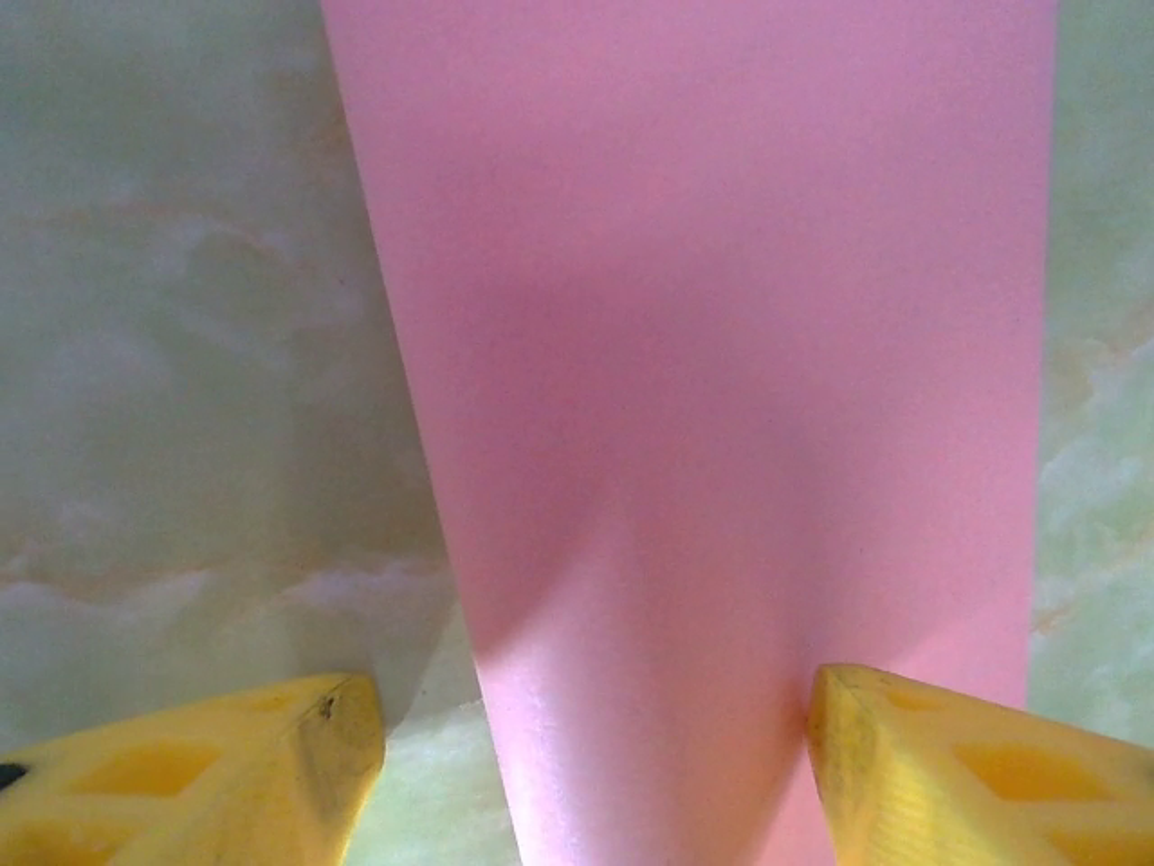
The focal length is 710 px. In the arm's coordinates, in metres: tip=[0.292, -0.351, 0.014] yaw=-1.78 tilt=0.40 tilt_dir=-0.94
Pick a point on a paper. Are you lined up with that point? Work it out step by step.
Paper: pixel (723, 361)
Spot straight below the gripper: (585, 654)
Offset right in the image: about 0.015 m
Offset up in the image: about 0.039 m
Image right, in the arm's axes = (cos(yaw), sin(yaw)) = (cos(-1.78), sin(-1.78)) = (-0.208, -0.978)
Image up, in the arm's axes = (-sin(yaw), cos(yaw)) = (0.978, -0.208)
Move = offset right * image right + offset up * image up = 0.015 * (-0.208, -0.978) + 0.039 * (0.978, -0.208) = (0.035, -0.023) m
New position = tip + move = (0.292, -0.351) + (0.035, -0.023) = (0.327, -0.374) m
Length of the move = sqrt(0.035^2 + (-0.023)^2) = 0.042 m
Lined up (within 0.02 m)? 0.042 >= 0.02, so no
